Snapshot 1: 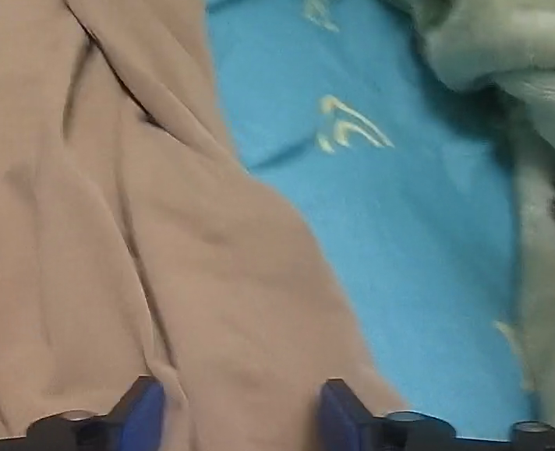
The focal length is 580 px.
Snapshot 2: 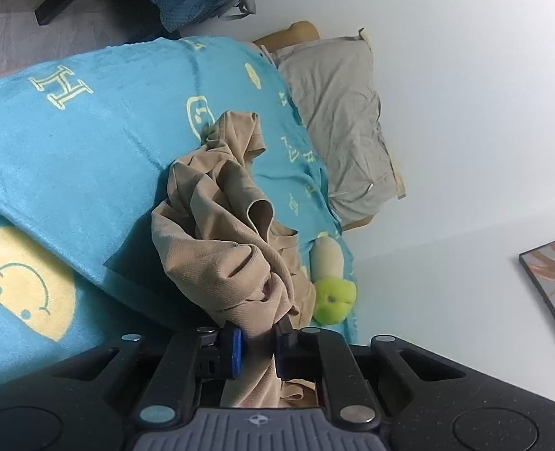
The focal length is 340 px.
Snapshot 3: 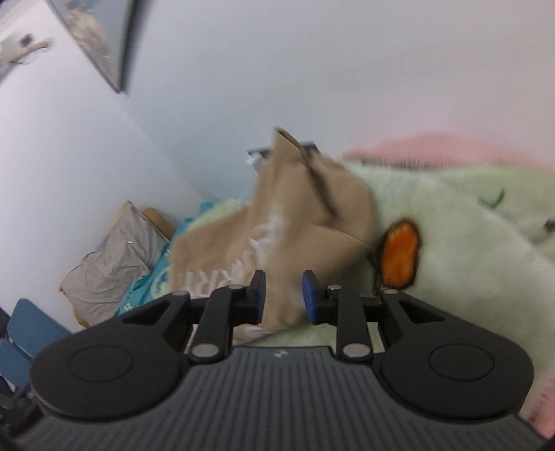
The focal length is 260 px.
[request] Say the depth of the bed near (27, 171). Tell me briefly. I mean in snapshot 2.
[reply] About 15.7 cm.
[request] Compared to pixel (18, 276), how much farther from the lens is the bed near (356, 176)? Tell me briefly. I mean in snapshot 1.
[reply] Looks like 12.6 cm.
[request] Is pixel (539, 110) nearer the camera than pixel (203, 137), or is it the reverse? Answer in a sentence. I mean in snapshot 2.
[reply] The closer one is pixel (203, 137).
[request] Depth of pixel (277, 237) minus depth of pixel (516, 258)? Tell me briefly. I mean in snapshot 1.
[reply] Around -13.5 cm, I think.
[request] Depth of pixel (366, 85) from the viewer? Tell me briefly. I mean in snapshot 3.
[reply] 30.7 cm.
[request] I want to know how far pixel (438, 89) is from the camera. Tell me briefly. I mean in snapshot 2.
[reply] Close to 118.6 cm.
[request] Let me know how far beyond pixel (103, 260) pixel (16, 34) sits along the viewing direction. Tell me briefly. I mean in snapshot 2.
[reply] 32.1 cm more distance.
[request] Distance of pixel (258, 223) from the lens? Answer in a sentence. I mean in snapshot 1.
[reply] Pixel (258, 223) sits about 19.7 cm away.
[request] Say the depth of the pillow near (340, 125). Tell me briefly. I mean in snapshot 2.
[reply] Somewhere near 109.2 cm.
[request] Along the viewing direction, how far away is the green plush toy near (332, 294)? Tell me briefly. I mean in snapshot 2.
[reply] Close to 69.2 cm.
